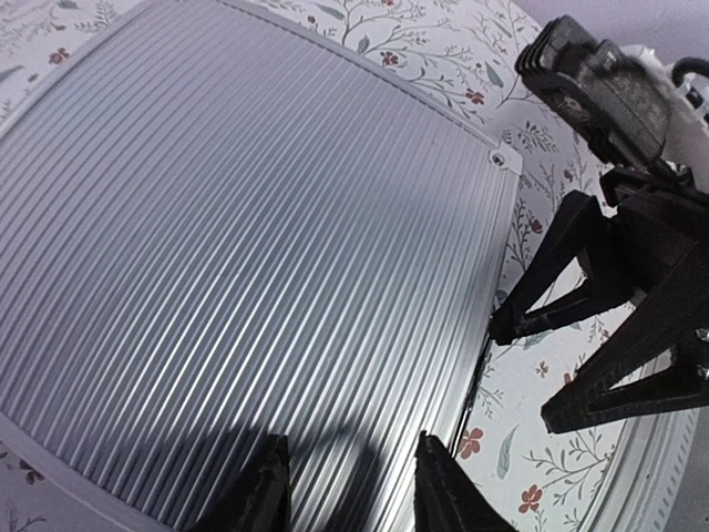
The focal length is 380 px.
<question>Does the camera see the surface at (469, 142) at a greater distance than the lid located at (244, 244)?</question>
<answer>Yes</answer>
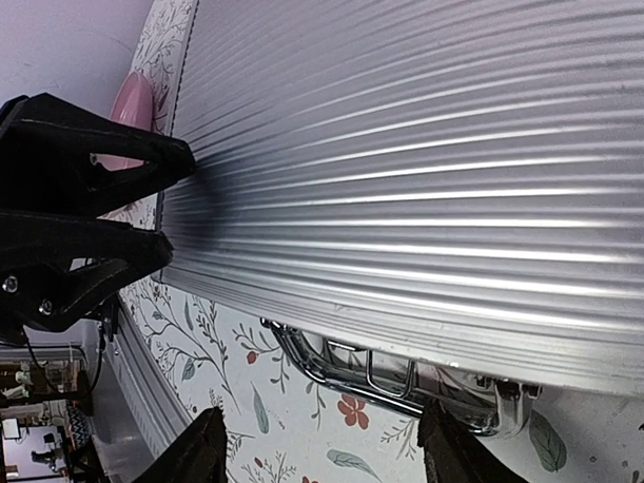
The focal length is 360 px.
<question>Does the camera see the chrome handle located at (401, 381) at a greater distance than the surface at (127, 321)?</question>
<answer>No</answer>
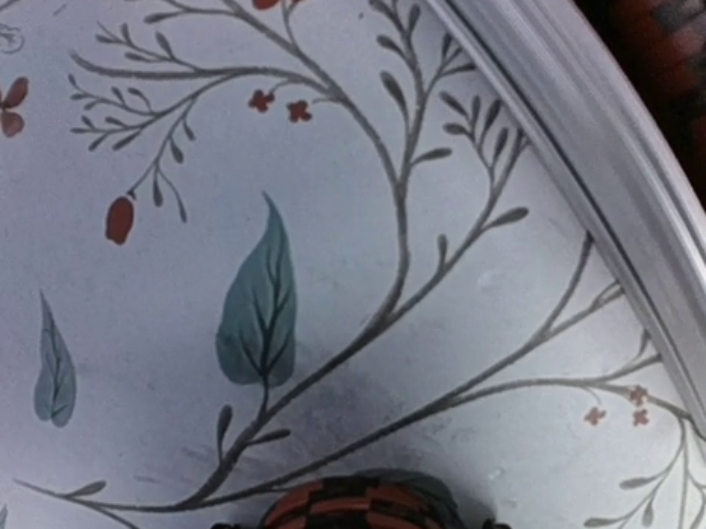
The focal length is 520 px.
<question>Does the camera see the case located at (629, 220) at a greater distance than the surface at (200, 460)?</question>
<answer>No</answer>
